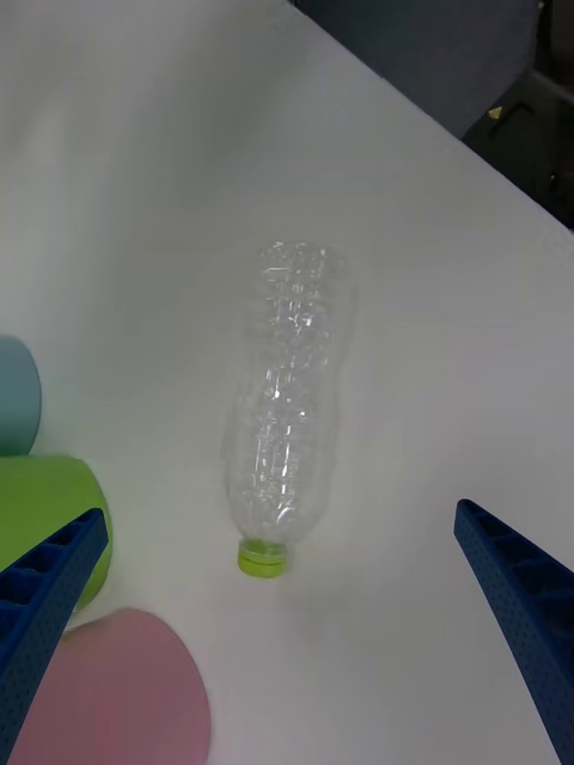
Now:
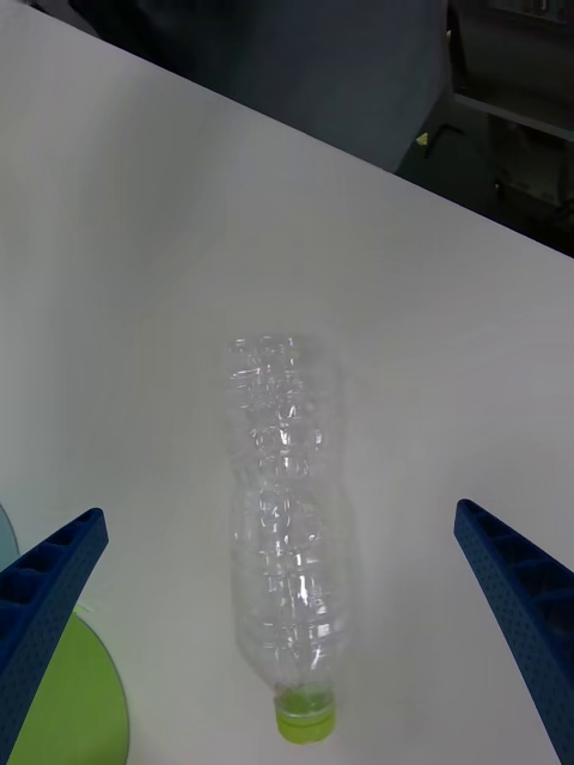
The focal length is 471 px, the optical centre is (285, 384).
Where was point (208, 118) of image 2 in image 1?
[298, 42]
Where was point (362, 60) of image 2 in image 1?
[460, 17]
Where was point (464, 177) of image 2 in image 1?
[524, 161]
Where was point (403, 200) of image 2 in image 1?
[451, 155]
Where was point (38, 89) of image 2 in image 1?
out of view
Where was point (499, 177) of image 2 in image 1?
[556, 168]
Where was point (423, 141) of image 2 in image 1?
[496, 115]
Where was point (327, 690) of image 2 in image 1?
[283, 546]
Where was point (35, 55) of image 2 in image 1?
out of view
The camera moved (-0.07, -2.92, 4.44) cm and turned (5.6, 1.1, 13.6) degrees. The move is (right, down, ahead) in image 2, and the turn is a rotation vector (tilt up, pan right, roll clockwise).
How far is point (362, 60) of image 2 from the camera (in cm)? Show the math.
Same point in image 1: (460, 17)
Lens distortion: small
With the camera's turn undone = (460, 17) rotated by (-5.6, -1.1, -13.6) degrees = (359, 61)
Shift in x = 359 − 362 = -3 px, too small to triangulate
Depth by eye ≈ 93.8 cm
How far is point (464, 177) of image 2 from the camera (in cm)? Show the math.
Same point in image 1: (524, 161)
Lens distortion: small
With the camera's turn undone = (524, 161) rotated by (-5.6, -1.1, -13.6) degrees = (452, 171)
Shift in x = 452 − 464 = -12 px
Pixels from centre = 452 − 285 = 167 px
Depth = (focal length × move right − pixels from centre × move ahead) / shift = (471 × (-0.07) − 167 × 4.44) / (-12) = (-32.97 − 741.48) / (-12) = -774.45 / (-12) = 64.5 cm
